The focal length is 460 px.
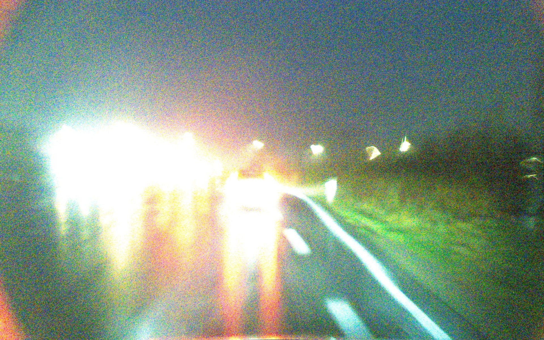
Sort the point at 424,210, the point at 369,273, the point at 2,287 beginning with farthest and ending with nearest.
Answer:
the point at 424,210
the point at 369,273
the point at 2,287

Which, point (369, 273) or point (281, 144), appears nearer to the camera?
point (369, 273)

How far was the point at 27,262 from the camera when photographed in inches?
283

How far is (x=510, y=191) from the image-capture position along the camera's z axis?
48.0 feet

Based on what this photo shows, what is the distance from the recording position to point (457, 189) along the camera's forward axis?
48.9ft

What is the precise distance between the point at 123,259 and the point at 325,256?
3334 mm

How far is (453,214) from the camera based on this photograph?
47.7 ft

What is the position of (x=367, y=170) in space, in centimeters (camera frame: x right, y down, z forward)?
(582, 17, 2939)

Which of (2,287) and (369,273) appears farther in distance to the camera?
(369,273)

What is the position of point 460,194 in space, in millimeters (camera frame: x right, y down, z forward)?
(6056, 853, 15055)

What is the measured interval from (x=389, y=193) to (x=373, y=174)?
193 inches

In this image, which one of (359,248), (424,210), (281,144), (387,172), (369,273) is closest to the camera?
(369,273)

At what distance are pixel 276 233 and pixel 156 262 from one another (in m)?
8.53

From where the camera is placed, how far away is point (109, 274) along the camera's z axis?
21.1 ft

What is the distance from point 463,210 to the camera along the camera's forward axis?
15.2 metres

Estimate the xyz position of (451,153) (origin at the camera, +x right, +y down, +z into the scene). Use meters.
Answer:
(6.06, -0.44, 15.80)

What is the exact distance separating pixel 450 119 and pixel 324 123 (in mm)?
28394

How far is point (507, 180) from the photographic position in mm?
13509

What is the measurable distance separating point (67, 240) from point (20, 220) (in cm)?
426

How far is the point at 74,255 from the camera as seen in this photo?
773 cm

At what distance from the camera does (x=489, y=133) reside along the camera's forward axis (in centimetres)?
1438

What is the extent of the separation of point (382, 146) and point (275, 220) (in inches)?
574

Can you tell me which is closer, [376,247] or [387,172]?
[376,247]
